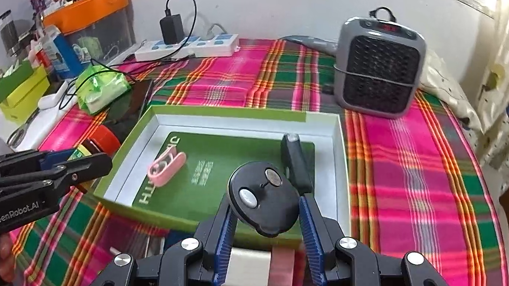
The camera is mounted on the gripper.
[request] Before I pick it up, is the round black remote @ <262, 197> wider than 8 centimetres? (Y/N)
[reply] N.
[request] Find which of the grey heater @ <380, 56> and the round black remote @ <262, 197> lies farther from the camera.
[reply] The grey heater.
